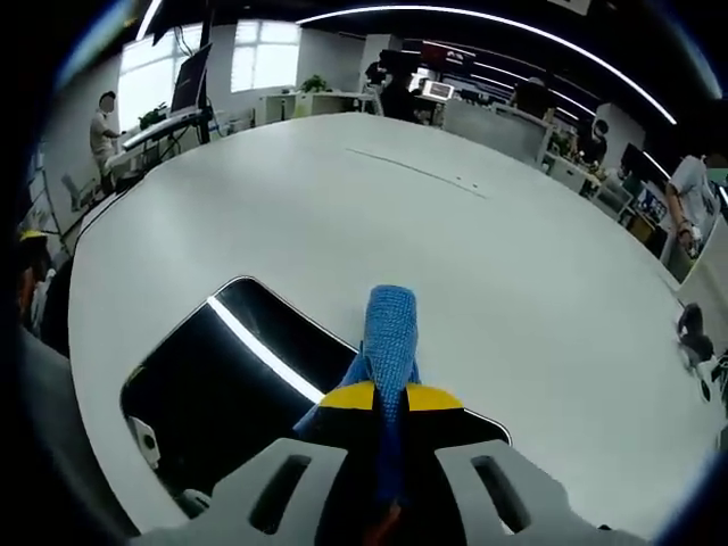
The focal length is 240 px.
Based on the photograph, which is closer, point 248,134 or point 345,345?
point 345,345

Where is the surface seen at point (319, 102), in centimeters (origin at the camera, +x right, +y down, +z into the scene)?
(-93.7, -280.7, 304.7)

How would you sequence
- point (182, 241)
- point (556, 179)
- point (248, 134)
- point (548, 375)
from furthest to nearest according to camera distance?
point (556, 179) > point (248, 134) > point (182, 241) > point (548, 375)

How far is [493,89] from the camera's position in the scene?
12.775 feet

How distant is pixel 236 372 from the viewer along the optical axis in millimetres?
119

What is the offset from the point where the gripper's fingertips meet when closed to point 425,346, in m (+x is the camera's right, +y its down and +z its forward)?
(0.022, -0.008, 0.028)

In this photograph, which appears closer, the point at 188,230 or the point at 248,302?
the point at 248,302

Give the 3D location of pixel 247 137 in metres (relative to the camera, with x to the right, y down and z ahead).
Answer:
(-0.376, -0.405, 0.534)

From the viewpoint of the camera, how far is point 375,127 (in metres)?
0.685

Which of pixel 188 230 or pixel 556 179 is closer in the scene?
pixel 188 230

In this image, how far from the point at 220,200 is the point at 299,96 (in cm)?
396.8

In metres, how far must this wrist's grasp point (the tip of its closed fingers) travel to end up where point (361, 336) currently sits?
0.039

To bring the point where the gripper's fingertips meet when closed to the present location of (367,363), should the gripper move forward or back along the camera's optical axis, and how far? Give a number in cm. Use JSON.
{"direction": "back", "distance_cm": 1.8}

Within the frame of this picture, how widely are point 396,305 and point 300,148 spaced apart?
463 millimetres

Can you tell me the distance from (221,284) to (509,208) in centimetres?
41.9

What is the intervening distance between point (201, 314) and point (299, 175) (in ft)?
0.858

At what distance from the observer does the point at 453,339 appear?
6.35 inches

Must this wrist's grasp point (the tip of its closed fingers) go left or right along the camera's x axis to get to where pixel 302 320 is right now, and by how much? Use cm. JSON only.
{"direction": "left", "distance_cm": 6.1}

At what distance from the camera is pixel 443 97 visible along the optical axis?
6.913 ft

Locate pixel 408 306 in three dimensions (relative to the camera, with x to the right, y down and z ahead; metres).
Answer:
(0.016, 0.015, 0.122)

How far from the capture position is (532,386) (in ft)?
0.447

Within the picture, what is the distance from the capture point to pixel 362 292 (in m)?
0.183

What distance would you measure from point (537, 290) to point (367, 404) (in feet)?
0.717

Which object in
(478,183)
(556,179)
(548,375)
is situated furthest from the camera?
(556,179)

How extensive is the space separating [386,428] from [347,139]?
1.986ft

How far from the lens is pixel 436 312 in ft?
0.584

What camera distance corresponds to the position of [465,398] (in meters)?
0.129
